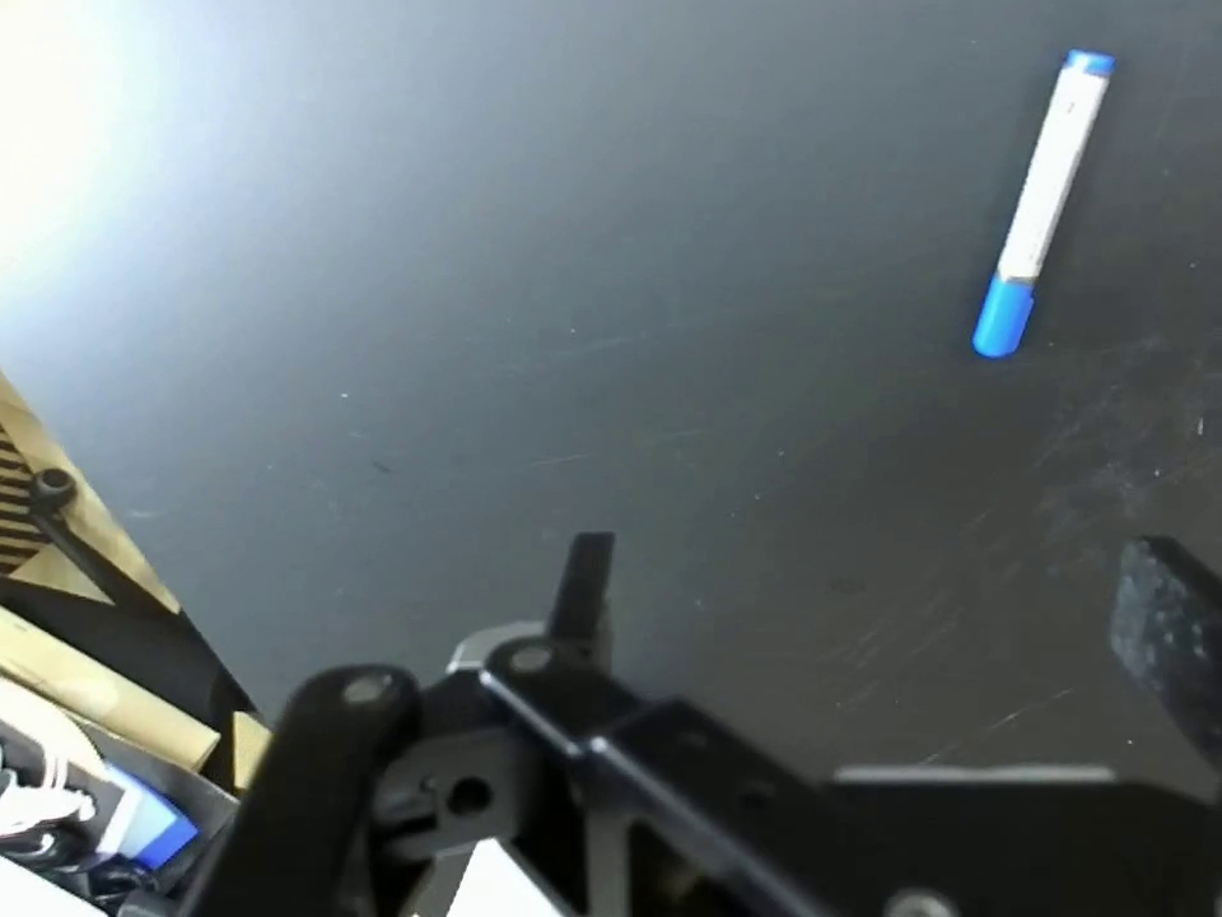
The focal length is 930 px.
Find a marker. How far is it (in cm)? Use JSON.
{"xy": [1086, 71], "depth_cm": 37.4}
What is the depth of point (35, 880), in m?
1.14
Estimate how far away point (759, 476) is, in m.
0.50
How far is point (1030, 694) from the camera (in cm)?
55.5
